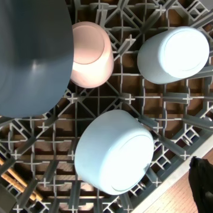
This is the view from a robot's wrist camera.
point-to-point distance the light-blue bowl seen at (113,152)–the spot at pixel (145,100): 14.8 centimetres
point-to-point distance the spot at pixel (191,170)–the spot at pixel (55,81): 15.8 centimetres
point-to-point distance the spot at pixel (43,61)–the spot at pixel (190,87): 26.7 centimetres
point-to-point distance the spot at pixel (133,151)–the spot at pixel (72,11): 24.6 centimetres
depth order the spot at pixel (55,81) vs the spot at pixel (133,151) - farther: the spot at pixel (133,151)
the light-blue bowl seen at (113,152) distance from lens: 22.7 centimetres
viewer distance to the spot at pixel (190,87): 35.3 centimetres
